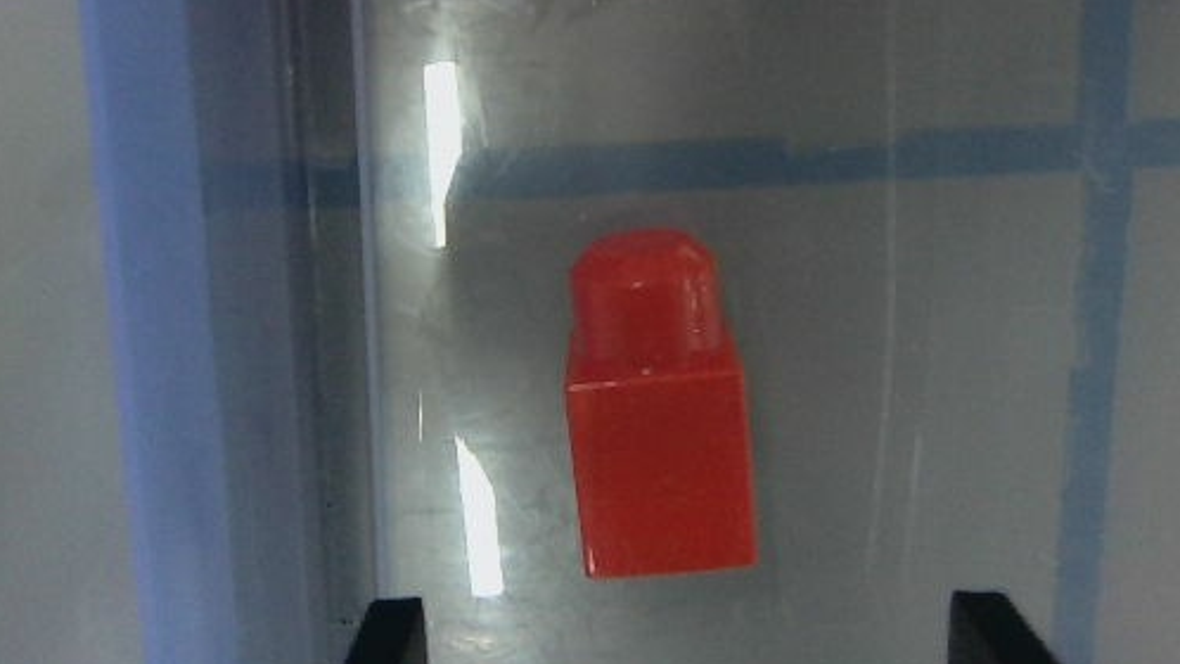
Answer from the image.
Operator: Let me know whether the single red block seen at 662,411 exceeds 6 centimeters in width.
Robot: no
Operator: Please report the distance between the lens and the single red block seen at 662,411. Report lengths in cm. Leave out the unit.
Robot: 18.9
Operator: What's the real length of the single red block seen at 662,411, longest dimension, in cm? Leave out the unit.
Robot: 6.2
